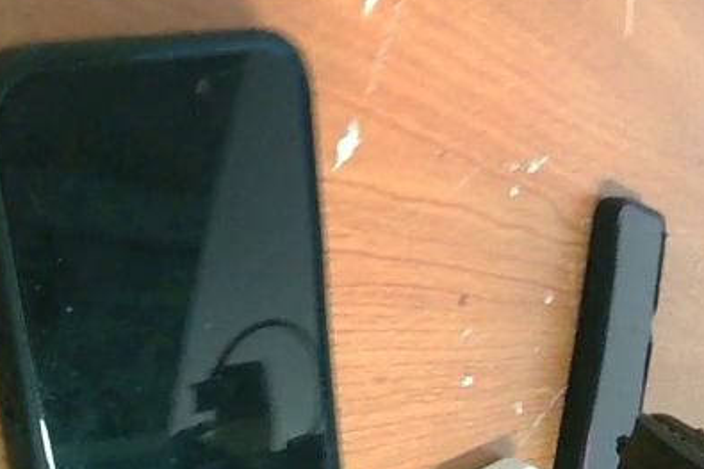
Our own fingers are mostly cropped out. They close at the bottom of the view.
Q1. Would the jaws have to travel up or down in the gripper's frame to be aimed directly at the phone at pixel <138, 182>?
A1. Up.

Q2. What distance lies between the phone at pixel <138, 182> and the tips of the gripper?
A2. 5.4 centimeters.

